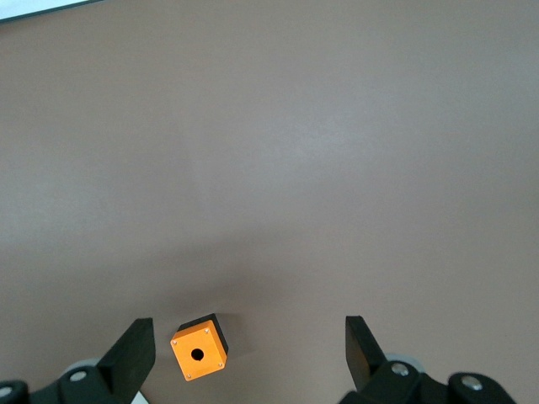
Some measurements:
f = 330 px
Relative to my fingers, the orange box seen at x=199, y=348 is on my left.
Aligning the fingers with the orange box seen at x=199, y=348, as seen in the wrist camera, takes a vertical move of 232 millimetres down.
